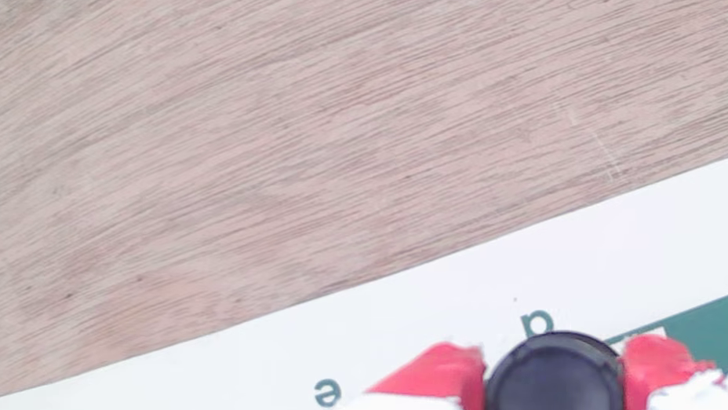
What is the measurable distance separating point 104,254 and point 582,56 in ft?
0.325

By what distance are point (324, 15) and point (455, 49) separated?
0.028m

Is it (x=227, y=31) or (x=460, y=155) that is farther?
(x=227, y=31)

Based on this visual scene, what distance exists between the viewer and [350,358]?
0.533ft

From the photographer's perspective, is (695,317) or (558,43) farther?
(558,43)

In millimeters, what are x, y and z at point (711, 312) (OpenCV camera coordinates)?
(55, 18, 148)

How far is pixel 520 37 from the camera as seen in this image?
0.569 feet

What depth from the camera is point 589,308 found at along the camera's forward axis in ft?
0.505

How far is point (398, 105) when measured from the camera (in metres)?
0.175

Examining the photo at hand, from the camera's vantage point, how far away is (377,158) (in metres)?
0.173

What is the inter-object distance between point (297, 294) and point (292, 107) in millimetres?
36

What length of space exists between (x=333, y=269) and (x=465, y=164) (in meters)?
0.030

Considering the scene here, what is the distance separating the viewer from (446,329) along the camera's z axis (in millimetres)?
160

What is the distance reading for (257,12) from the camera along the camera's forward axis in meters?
0.192

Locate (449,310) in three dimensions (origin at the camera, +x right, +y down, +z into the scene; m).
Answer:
(0.014, 0.018, 0.160)

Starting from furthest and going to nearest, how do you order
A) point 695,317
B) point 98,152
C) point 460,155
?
point 98,152, point 460,155, point 695,317

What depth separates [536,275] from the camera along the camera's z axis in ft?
0.518

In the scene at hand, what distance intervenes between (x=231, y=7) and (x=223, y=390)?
0.078 metres

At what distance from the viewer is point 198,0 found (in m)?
0.197

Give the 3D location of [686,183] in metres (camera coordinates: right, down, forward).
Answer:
(0.054, -0.004, 0.156)

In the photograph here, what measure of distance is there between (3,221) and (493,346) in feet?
0.360

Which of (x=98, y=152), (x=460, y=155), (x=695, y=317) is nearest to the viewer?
(x=695, y=317)

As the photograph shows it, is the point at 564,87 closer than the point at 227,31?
Yes
